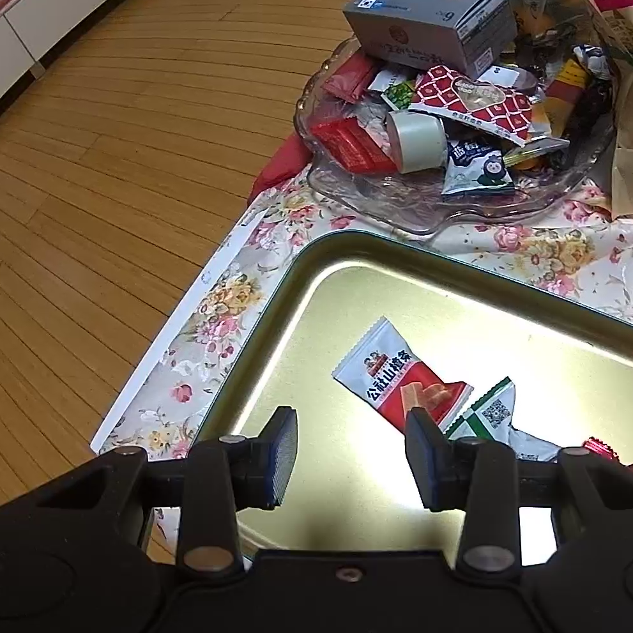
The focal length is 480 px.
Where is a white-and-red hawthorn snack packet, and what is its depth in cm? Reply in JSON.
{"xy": [379, 370], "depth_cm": 28.1}
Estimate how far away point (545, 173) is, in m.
0.316
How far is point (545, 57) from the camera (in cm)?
37.8
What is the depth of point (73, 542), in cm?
5.7
